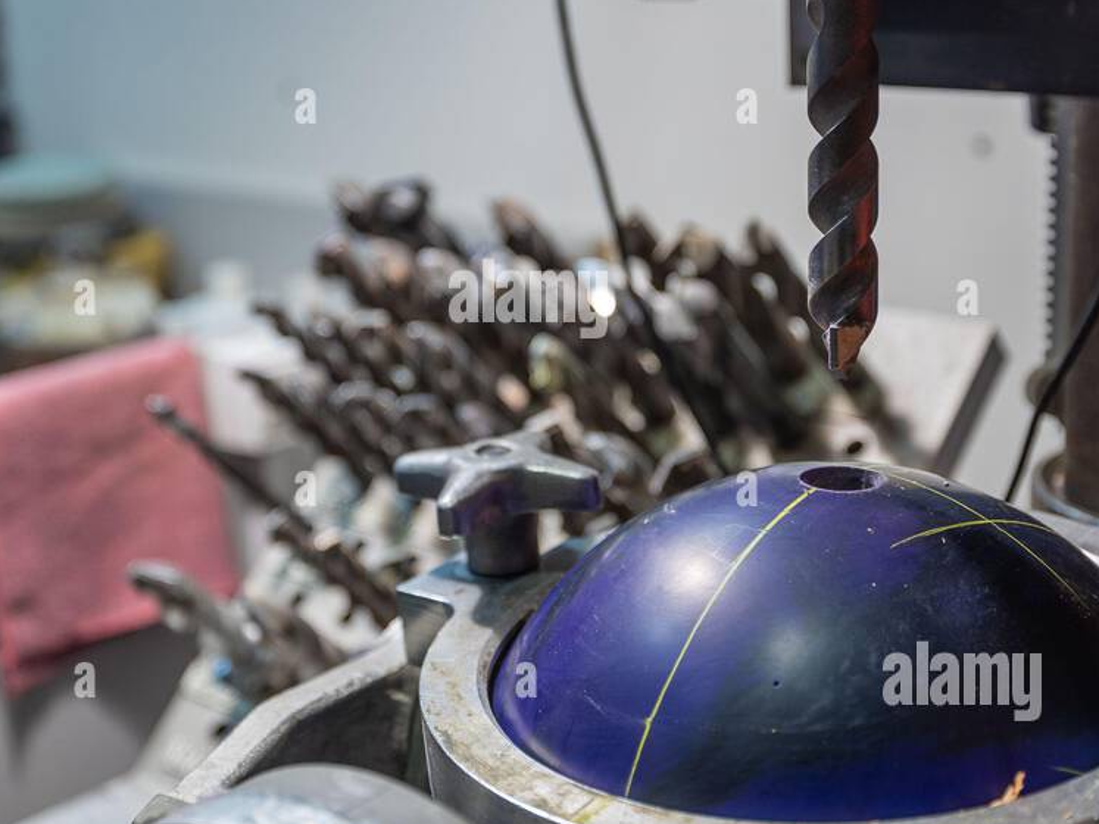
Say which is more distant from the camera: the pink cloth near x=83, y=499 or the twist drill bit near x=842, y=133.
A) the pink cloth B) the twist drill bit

A

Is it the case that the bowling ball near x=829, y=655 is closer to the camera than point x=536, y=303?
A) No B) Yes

B

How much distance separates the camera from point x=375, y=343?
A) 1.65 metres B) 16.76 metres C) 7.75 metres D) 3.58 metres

A

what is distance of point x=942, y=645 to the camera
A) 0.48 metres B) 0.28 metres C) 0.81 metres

C

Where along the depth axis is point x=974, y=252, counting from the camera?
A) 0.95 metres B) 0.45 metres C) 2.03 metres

C

